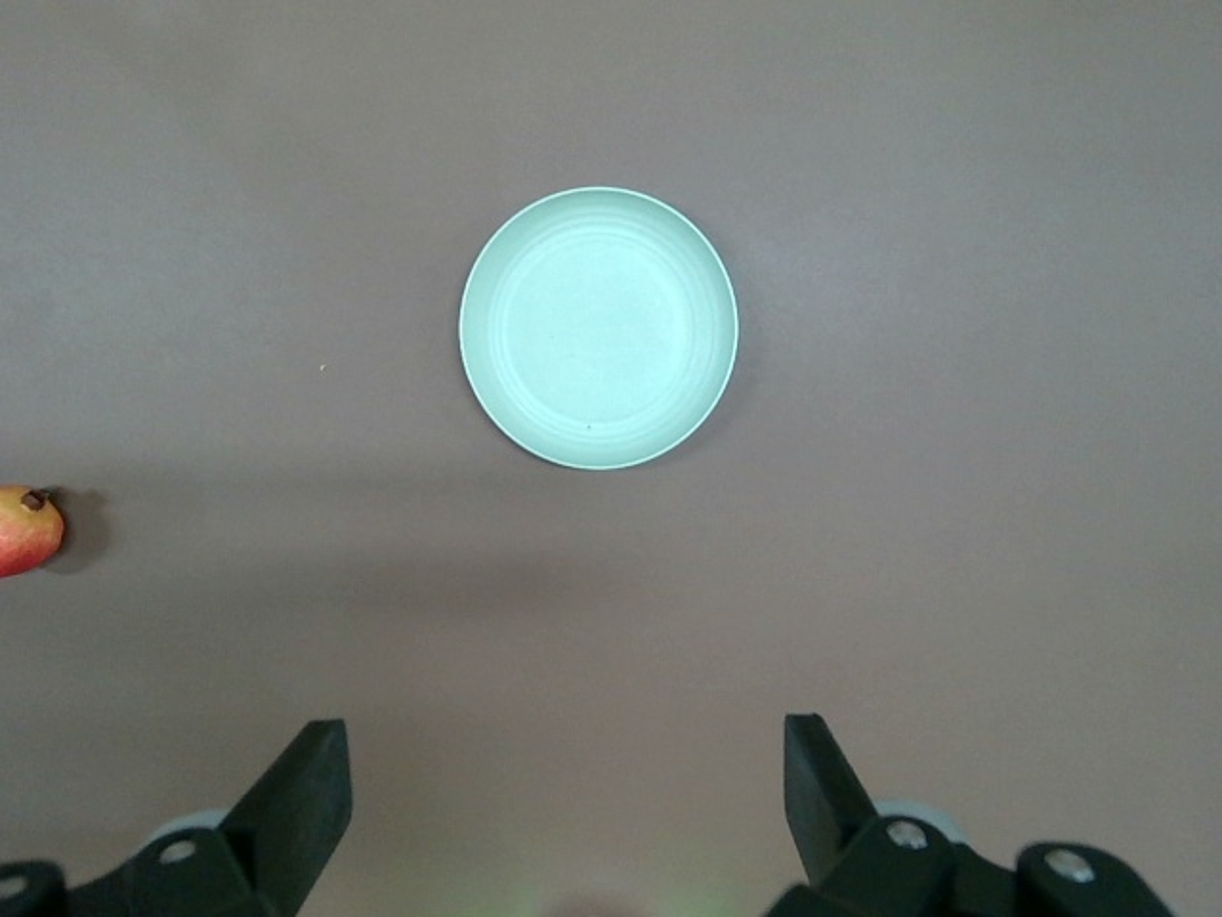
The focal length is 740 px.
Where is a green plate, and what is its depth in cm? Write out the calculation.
Position in the image: (600, 316)
Edges: (598, 188), (598, 469)
Span in the image = 469 − 188 = 281 px
Physical span ≈ 22.7 cm
Distance = focal length × physical span / span in the image = 740 × 22.7 / 281 = 59.8 cm
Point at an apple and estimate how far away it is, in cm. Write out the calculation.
Position in the image: (31, 524)
Edges: (32, 488), (32, 568)
Span in the image = 568 − 488 = 80 px
Physical span ≈ 6.7 cm
Distance = focal length × physical span / span in the image = 740 × 6.7 / 80 = 62.0 cm
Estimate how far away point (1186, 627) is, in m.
0.64
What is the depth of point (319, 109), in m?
0.60
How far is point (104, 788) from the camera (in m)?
0.68
